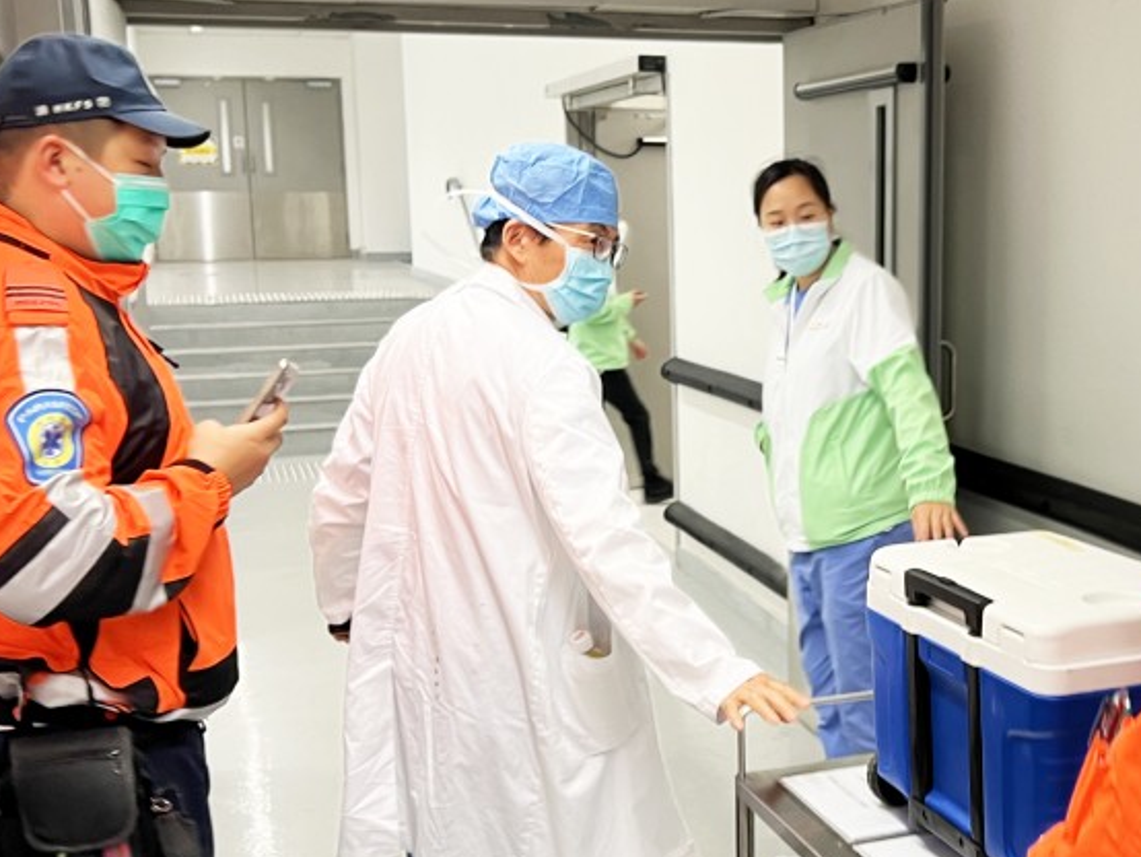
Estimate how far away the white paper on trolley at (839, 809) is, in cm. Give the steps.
Edges: (783, 777), (909, 833)
Real size ≈ 17.2 cm
Size in the image = √((909 - 783)² + (833 - 777)²) = 138 px
Focal length ≈ 1480 px
Distance from the camera = focal length × real size / size in the image = 1480 × 17.2 / 138 = 184.5 cm
